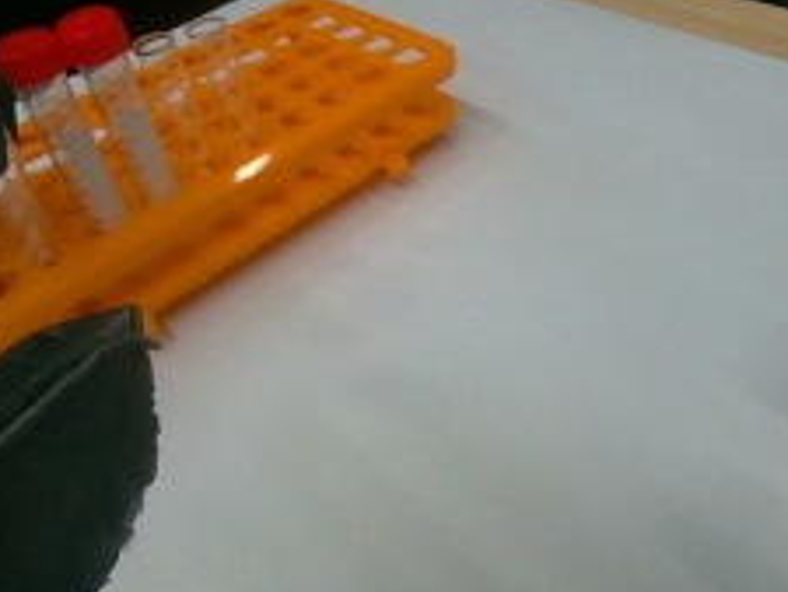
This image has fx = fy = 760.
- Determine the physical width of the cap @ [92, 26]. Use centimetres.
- 2.0 centimetres
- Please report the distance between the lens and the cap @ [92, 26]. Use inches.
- 9.6 inches
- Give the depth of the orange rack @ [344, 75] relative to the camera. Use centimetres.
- 35.2 centimetres
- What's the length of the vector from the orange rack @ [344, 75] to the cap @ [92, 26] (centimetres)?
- 12.8 centimetres
